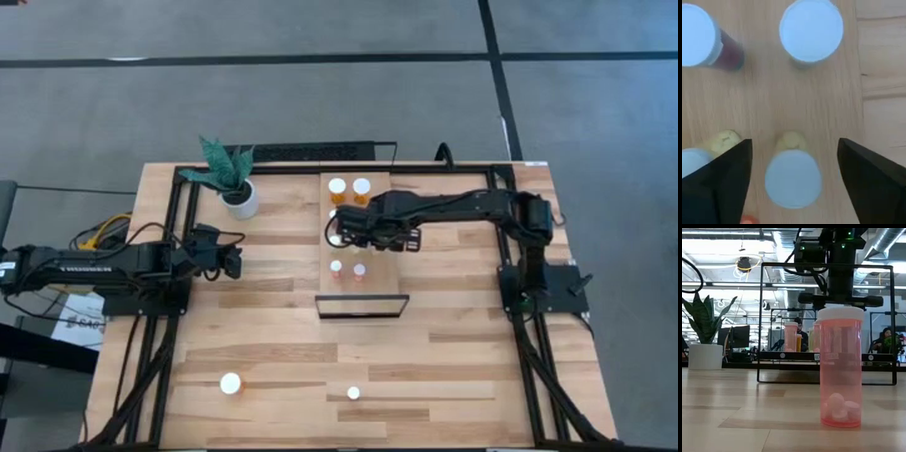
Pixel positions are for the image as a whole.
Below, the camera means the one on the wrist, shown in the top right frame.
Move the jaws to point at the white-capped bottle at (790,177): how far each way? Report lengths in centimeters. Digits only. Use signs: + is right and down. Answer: (-0.4, 0.1)
